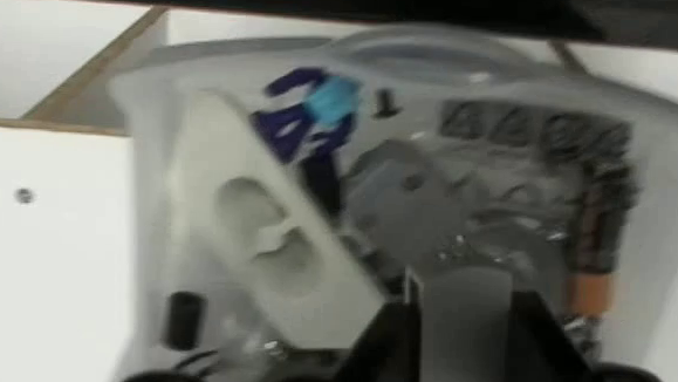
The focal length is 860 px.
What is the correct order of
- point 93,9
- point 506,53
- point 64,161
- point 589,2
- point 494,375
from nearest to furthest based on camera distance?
point 494,375, point 506,53, point 64,161, point 93,9, point 589,2

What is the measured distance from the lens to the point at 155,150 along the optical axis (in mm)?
242

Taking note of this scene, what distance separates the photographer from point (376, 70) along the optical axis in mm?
216

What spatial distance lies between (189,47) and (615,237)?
13.7cm

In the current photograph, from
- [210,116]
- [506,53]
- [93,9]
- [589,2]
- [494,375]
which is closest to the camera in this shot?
[494,375]

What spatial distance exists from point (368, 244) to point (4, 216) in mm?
221

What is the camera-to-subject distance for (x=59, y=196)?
0.398 meters

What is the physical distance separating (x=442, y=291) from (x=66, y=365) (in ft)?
1.058

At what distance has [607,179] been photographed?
253mm

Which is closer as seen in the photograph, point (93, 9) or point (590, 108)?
point (590, 108)

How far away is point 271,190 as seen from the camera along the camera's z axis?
251 mm

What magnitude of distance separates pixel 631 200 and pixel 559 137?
29mm

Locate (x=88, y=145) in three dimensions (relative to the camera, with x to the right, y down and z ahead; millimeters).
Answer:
(-114, -20, 389)

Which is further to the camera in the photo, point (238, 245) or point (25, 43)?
point (25, 43)

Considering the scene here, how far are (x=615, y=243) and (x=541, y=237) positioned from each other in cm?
2.1

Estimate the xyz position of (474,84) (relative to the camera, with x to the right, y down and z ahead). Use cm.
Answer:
(3.3, -2.6, 21.7)

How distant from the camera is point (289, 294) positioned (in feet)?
0.849

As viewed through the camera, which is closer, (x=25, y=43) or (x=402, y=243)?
(x=402, y=243)

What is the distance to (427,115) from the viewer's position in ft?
0.848

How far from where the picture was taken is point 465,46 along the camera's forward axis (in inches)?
8.61

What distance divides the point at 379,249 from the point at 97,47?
0.476 meters

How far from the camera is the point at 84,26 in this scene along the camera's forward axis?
2.195ft

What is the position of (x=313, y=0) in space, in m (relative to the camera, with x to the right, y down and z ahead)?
(-0.023, -0.162, 0.756)
